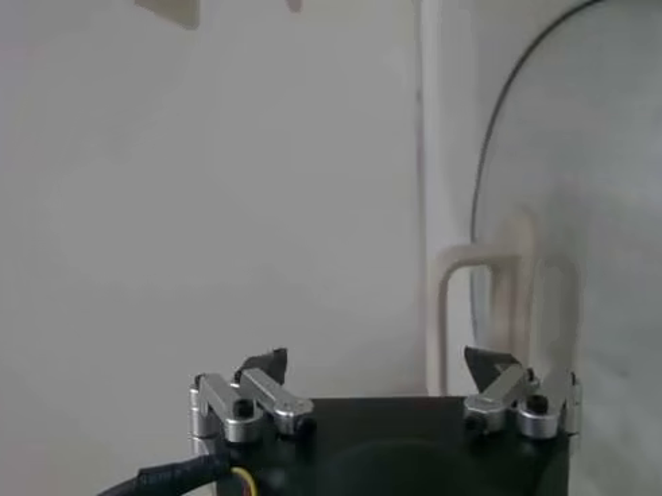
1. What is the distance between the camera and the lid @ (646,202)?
about 15.9 cm
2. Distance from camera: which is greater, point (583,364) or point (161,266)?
point (161,266)
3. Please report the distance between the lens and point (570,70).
about 20.0 cm
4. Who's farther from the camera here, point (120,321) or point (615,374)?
point (120,321)
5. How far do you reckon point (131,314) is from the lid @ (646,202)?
about 59.1 cm
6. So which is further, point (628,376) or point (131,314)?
point (131,314)
